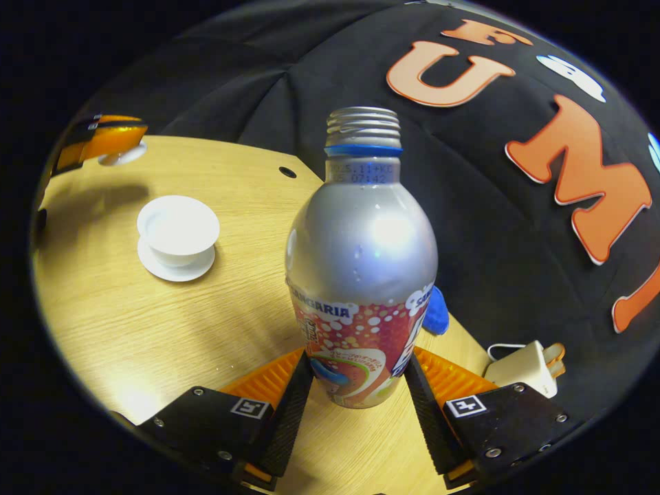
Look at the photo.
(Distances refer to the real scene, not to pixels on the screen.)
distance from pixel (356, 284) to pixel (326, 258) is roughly 1.5 centimetres
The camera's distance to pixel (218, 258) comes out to 27.7 centimetres.
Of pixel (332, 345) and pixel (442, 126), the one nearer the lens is pixel (332, 345).
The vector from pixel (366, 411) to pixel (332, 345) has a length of 21.9 centimetres.
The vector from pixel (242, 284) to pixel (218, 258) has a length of 5.4 centimetres.
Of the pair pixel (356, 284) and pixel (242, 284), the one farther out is pixel (242, 284).
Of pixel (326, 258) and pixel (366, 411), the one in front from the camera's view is pixel (326, 258).
